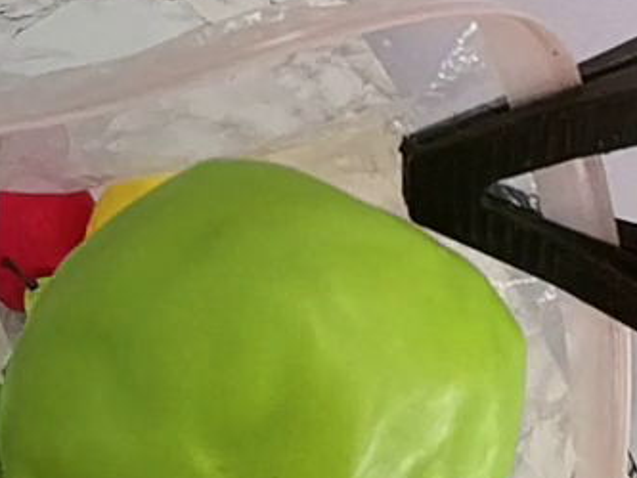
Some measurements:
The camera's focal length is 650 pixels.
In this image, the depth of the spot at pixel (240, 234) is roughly 7.4 centimetres.
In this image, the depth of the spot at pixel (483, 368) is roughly 7.5 centimetres.
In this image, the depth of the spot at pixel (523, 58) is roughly 11.1 centimetres.
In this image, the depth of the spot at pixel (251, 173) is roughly 8.4 centimetres.
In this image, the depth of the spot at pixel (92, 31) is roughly 43.3 centimetres.
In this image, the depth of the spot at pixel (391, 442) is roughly 6.7 centimetres.
